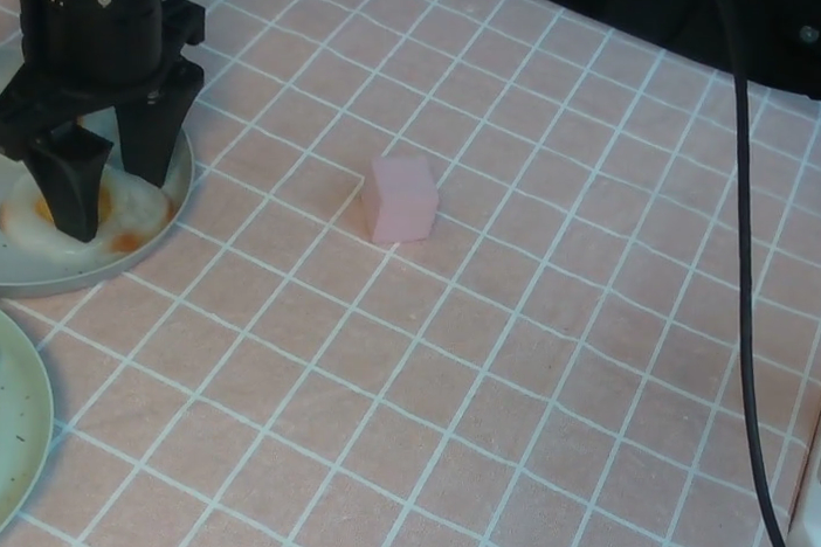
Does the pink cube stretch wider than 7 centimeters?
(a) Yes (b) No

b

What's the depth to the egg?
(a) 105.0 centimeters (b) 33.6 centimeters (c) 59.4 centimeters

c

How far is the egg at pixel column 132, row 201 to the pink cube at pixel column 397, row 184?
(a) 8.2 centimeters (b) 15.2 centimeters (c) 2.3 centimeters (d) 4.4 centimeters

b

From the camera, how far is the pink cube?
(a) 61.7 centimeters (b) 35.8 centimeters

a

